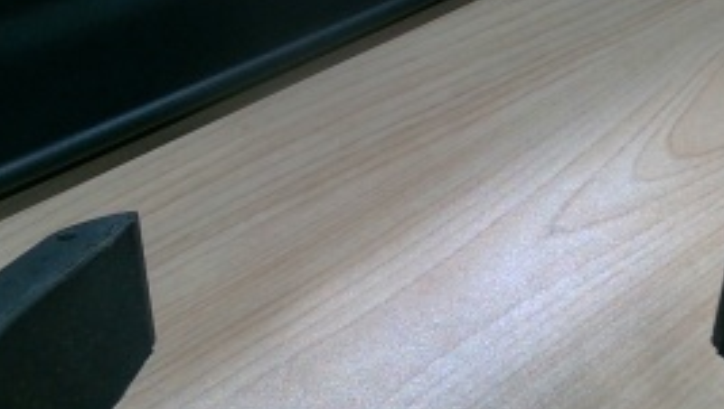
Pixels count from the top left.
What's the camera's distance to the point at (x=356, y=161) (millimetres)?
The depth is 173 millimetres.
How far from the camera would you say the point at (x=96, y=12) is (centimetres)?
Roughly 22.6 centimetres.
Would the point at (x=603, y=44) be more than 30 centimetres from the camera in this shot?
No
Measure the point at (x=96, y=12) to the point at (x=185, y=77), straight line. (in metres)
About 0.066 metres, straight-line.
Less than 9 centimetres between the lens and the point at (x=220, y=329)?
No
